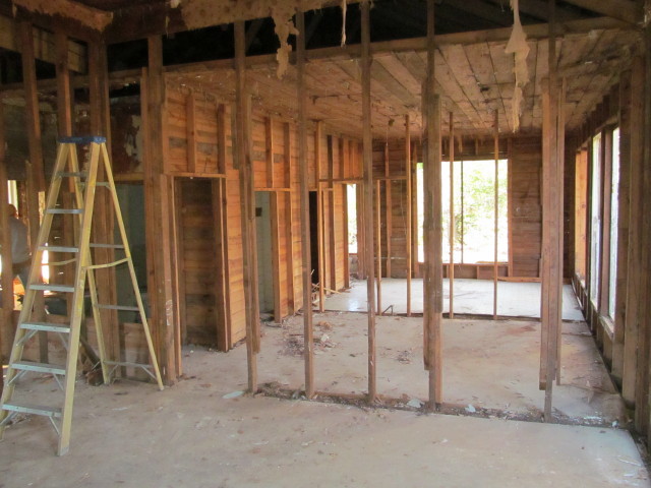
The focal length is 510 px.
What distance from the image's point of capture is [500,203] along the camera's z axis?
11781 millimetres

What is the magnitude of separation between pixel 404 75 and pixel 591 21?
161 centimetres

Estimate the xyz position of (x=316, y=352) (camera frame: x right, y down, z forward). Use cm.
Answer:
(-9, 114, 531)

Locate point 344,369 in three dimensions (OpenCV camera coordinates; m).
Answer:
(0.18, 1.18, 4.76)

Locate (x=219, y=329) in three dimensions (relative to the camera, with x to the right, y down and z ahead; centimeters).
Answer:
(-115, 93, 548)

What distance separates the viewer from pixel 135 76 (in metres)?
4.27

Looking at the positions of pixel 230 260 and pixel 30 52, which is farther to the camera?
pixel 230 260

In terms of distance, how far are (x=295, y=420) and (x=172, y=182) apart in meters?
2.41

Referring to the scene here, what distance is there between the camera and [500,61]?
13.5ft

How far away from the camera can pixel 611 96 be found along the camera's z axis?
4930 mm

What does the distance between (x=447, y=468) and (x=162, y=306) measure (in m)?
2.60

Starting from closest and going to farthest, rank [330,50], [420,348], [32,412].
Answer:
[32,412]
[330,50]
[420,348]

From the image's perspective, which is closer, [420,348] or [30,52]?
[30,52]

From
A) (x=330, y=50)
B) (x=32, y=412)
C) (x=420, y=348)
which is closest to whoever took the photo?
(x=32, y=412)

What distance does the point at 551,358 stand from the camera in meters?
3.48

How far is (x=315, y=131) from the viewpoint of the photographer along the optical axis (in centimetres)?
698

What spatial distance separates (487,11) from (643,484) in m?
3.33

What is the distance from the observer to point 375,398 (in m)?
3.93

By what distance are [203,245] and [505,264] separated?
6347 mm

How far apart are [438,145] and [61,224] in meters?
4.13

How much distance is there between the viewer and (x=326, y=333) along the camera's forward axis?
6.05 meters

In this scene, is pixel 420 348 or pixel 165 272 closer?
pixel 165 272

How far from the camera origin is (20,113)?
5070 mm
